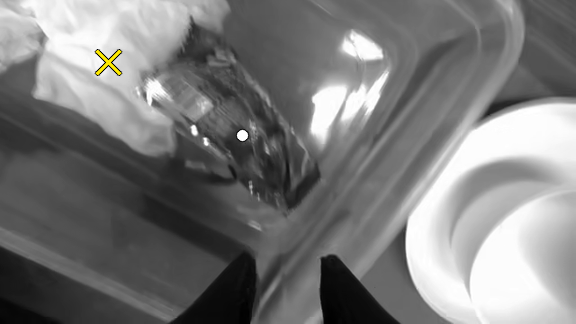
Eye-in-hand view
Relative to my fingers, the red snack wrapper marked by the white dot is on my left.
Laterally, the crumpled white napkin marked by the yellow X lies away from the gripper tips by 10.5 centimetres left.
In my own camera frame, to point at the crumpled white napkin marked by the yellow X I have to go up.
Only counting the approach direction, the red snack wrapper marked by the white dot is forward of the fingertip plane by 10.8 centimetres.
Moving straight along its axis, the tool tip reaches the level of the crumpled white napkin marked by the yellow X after 10.7 centimetres.
